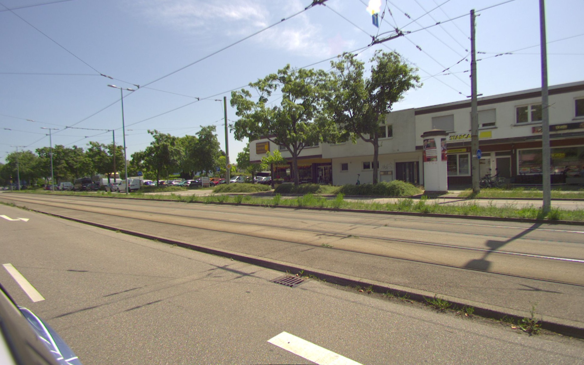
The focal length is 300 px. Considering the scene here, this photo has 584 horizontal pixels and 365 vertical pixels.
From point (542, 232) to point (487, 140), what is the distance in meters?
19.5

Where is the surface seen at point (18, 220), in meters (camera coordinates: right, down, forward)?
(-12.33, 1.74, 13.91)

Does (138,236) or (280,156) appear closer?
(138,236)

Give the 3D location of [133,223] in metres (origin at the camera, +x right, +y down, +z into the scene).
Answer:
(-5.71, 1.51, 11.22)

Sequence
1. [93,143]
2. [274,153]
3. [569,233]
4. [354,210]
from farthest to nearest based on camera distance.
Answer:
[93,143] → [274,153] → [354,210] → [569,233]

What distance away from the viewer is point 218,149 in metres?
49.1

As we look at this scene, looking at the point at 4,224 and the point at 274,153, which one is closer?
the point at 4,224

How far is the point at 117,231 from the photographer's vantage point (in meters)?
9.77

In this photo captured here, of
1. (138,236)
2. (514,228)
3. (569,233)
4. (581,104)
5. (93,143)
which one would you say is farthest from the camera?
(93,143)

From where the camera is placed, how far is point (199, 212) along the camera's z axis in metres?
14.2

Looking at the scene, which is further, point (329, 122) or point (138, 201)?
point (329, 122)

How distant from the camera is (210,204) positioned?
17920mm

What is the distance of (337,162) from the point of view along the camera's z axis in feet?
113

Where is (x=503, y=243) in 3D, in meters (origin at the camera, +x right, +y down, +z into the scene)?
(4.41, 1.23, 6.18)

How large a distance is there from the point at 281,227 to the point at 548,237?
6.28 metres

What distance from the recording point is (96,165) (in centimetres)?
5996

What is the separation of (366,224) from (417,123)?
20.9m

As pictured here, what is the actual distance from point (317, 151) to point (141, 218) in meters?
23.9

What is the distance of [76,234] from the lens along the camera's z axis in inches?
376

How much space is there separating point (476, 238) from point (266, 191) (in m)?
25.5

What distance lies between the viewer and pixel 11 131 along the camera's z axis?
24385 millimetres

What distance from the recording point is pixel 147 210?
53.3ft

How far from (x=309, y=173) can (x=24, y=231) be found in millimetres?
35801
